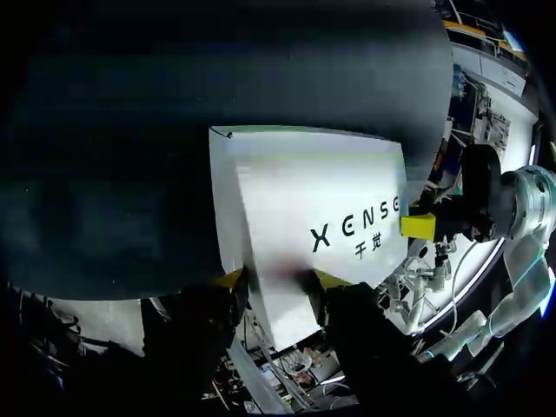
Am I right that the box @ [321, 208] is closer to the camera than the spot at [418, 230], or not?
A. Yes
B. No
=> A. Yes
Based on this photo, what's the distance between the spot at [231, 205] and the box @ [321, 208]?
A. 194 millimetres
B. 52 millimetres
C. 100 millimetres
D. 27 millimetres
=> B. 52 millimetres
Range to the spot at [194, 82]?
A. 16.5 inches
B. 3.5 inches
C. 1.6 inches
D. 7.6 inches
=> B. 3.5 inches
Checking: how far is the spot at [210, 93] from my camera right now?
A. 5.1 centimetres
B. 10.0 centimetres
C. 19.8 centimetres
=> B. 10.0 centimetres
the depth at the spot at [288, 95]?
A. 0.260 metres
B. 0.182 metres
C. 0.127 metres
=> C. 0.127 metres
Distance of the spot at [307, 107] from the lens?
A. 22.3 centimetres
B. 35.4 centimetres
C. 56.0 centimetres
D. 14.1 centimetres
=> D. 14.1 centimetres
